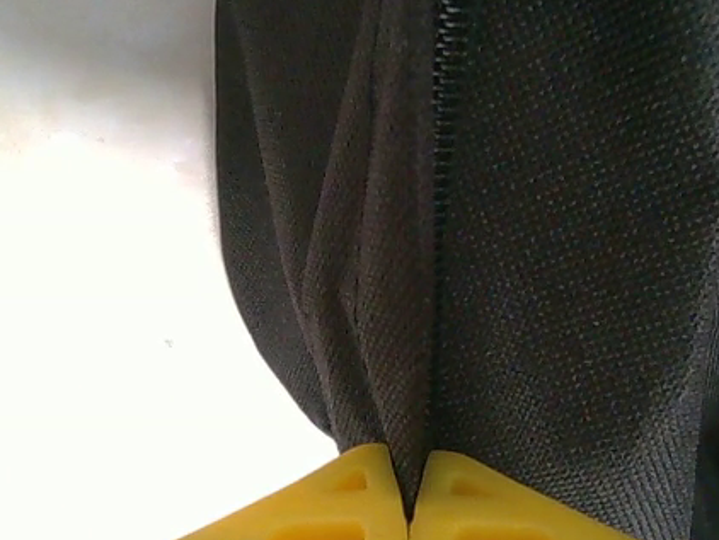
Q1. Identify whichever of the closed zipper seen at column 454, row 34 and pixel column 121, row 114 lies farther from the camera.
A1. pixel column 121, row 114

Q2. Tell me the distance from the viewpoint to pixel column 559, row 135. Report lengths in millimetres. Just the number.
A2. 89

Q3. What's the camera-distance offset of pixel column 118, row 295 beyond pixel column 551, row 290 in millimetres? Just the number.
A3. 78

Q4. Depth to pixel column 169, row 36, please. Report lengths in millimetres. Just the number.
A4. 158

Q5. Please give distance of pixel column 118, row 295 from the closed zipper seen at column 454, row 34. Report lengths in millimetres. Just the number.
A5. 122

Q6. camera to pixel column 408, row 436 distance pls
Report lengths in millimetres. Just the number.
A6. 89

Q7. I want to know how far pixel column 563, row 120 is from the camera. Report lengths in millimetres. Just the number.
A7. 89

